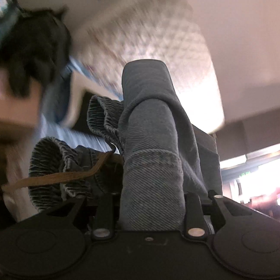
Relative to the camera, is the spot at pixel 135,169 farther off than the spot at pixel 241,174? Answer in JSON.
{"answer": false}

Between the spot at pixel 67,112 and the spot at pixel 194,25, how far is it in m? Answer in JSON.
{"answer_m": 0.573}

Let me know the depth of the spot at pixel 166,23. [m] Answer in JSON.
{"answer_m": 0.477}

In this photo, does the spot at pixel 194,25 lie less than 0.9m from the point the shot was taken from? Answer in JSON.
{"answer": true}

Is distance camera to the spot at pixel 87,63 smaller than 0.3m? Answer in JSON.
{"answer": false}

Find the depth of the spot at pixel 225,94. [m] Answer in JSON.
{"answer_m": 1.170}

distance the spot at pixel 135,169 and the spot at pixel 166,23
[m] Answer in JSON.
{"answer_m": 0.610}

